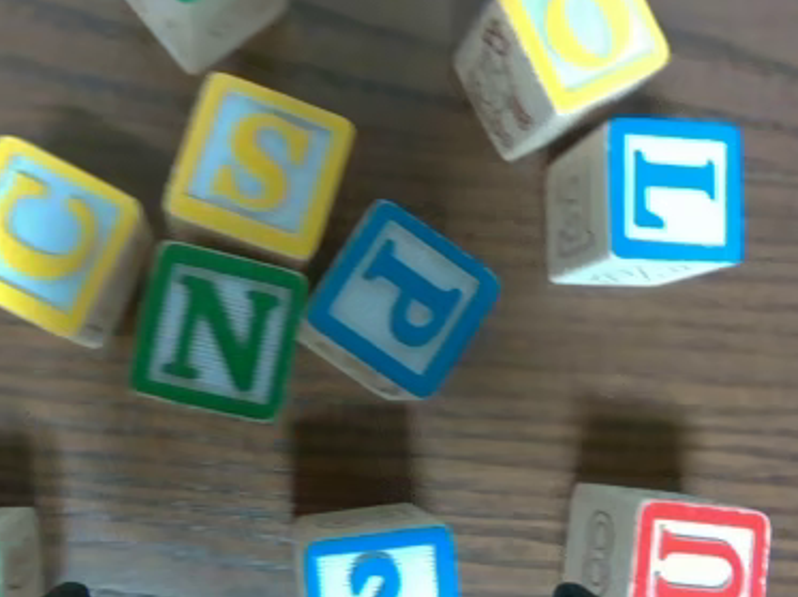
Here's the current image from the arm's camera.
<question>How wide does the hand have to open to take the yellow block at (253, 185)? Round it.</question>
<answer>0.03 m</answer>
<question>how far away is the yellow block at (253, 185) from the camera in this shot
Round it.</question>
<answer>0.13 m</answer>
